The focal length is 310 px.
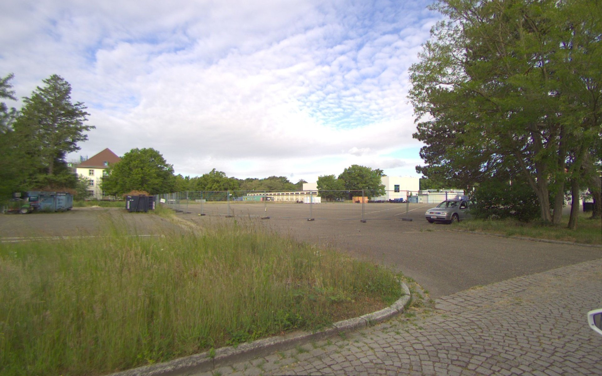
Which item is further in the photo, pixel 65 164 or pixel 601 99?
pixel 65 164

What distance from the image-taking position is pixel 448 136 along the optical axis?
23.1 m

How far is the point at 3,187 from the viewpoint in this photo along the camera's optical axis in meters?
22.7

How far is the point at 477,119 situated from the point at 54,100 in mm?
90494

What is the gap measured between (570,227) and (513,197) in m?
2.43

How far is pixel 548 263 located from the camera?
740cm

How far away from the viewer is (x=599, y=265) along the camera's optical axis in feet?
24.5

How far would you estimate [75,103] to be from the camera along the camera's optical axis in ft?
253

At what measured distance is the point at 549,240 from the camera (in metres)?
11.4

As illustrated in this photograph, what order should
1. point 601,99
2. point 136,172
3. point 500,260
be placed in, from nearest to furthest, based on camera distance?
point 500,260 < point 601,99 < point 136,172

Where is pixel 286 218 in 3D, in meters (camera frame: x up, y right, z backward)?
(-1.84, -1.11, -20.69)

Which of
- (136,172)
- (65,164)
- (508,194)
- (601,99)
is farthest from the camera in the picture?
(65,164)

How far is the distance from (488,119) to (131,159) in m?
73.8

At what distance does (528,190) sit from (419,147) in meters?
9.71

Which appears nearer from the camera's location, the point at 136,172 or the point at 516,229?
the point at 516,229

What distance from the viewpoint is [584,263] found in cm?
760

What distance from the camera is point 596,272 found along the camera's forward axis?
6.49 meters

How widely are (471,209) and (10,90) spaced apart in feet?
111

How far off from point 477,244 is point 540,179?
683cm

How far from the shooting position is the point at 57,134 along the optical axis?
71627 millimetres

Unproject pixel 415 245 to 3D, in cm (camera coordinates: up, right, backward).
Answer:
(-165, 351, -966)

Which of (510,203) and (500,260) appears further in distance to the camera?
(510,203)

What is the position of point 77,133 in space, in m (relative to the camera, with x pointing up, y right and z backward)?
(12.82, -52.44, -71.82)
